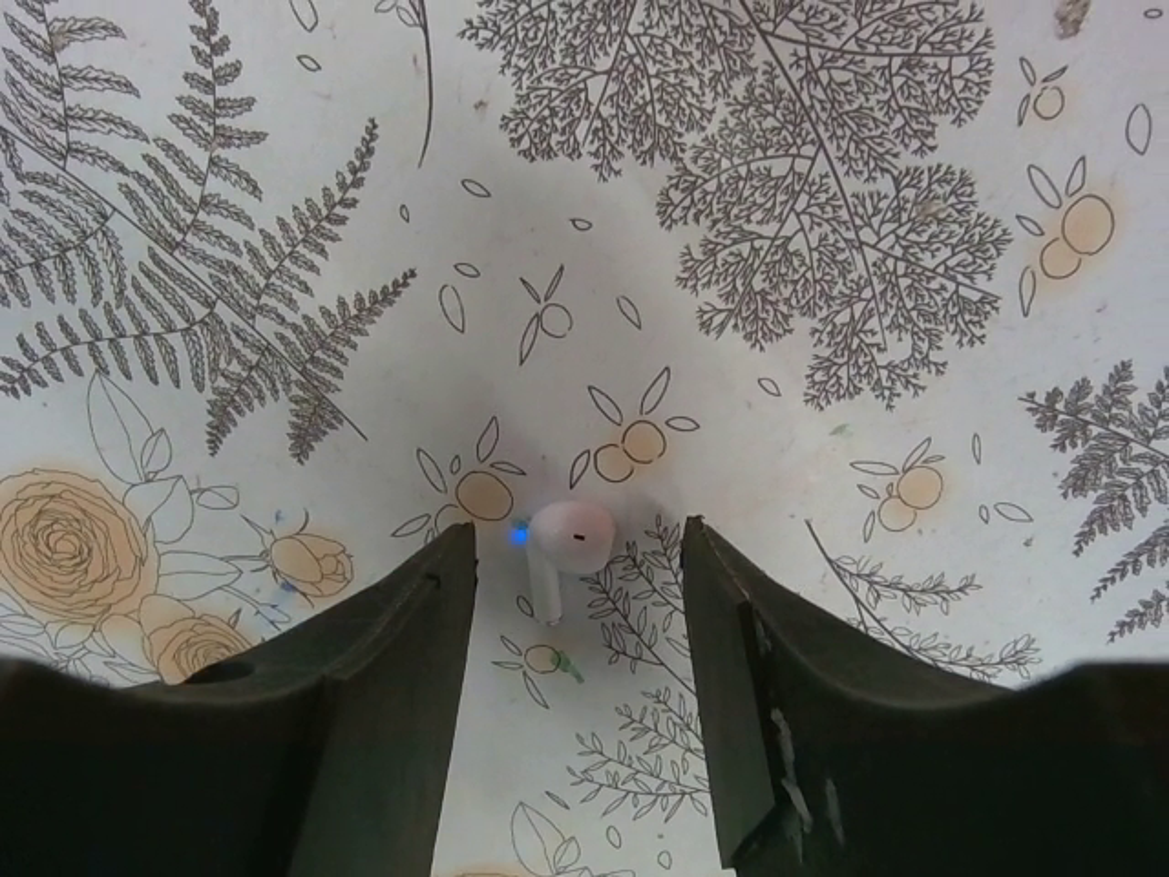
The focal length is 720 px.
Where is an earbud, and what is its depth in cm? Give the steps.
Location: (570, 534)
Endpoints: (528, 562), (605, 562)
Apparent size = 605 - 528 = 77 px
Actual size ≈ 1.8 cm
Distance = focal length × actual size / apparent size = 720 × 1.8 / 77 = 16.8 cm
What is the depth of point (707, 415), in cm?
15.1
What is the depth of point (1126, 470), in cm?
15.3
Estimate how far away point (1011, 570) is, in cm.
16.1
